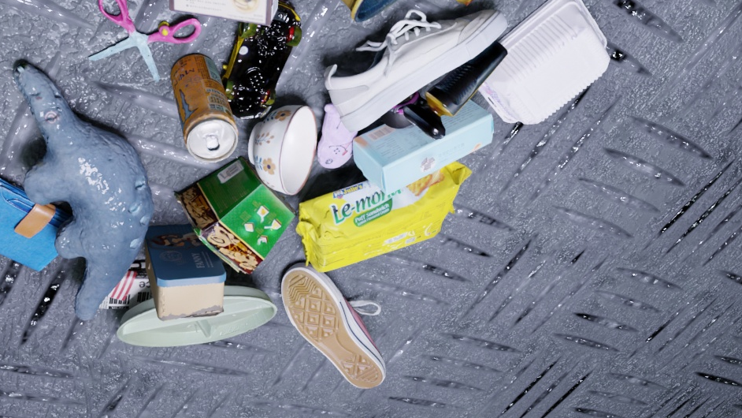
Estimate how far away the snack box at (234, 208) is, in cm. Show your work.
Edges: (184, 187), (256, 268)
Real size ≈ 14.1 cm
Apparent size = √((256 - 184)² + (268 - 187)²) = 108 px
Focal length ≈ 720 px
Distance from the camera = focal length × real size / apparent size = 720 × 14.1 / 108 = 94.0 cm
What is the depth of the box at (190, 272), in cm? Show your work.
Edges: (185, 224), (185, 317)
Real size ≈ 11.9 cm
Apparent size = 317 - 224 = 93 px
Distance from the camera = focal length × real size / apparent size = 720 × 11.9 / 93 = 92.1 cm
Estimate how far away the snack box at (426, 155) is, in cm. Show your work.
Edges: (360, 171), (486, 110)
Real size ≈ 18.4 cm
Apparent size = √((486 - 360)² + (171 - 110)²) = 140 px
Distance from the camera = focal length × real size / apparent size = 720 × 18.4 / 140 = 94.6 cm
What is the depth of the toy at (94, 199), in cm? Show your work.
Edges: (18, 59), (114, 287)
Real size ≈ 30.0 cm
Apparent size = √((114 - 18)² + (287 - 59)²) = 247 px
Distance from the camera = focal length × real size / apparent size = 720 × 30.0 / 247 = 87.4 cm
